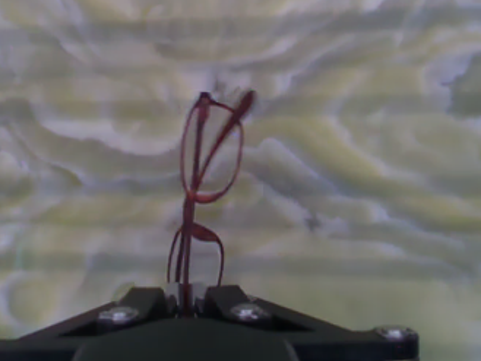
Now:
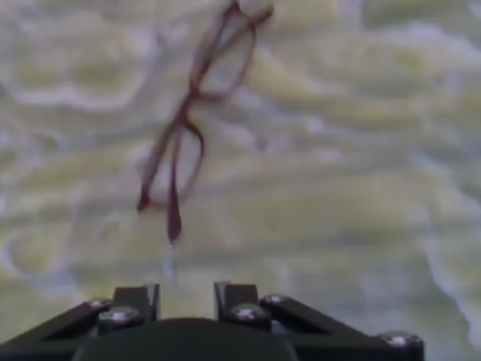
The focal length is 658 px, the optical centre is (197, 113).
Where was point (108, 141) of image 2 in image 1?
[139, 188]
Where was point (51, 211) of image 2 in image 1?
[61, 256]
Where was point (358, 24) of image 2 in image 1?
[445, 105]
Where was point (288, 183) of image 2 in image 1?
[335, 270]
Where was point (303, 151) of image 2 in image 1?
[358, 237]
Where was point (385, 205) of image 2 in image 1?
[443, 314]
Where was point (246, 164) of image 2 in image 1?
[290, 241]
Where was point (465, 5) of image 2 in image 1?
out of view
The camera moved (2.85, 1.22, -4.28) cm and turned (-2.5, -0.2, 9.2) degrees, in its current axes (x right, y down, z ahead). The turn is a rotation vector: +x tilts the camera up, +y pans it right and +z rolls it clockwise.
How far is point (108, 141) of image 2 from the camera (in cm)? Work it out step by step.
Same point in image 1: (139, 188)
Lens distortion: small
Corrected for the turn = (139, 188) rotated by (2.5, 0.2, -9.2) degrees = (152, 167)
Disparity in x = 152 - 108 = 44 px
Pixels from centre = 152 - 197 = -45 px
Depth = (focal length × move right - pixels from centre × move ahead) / disparity = (658 × 2.85 - (-45) × (-4.28)) / 44 = (1875.3 - 192.6) / 44 = 1682.7 / 44 = 38.2 cm
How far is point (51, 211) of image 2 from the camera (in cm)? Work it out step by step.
Same point in image 1: (61, 256)
Lens distortion: small
Corrected for the turn = (61, 256) rotated by (2.5, 0.2, -9.2) degrees = (87, 246)
Disparity in x = 87 - 51 = 36 px
Pixels from centre = 87 - 197 = -110 px
Depth = (focal length × move right - pixels from centre × move ahead) / disparity = (658 × 2.85 - (-110) × (-4.28)) / 36 = (1875.3 - 470.8) / 36 = 1404.5 / 36 = 39.0 cm
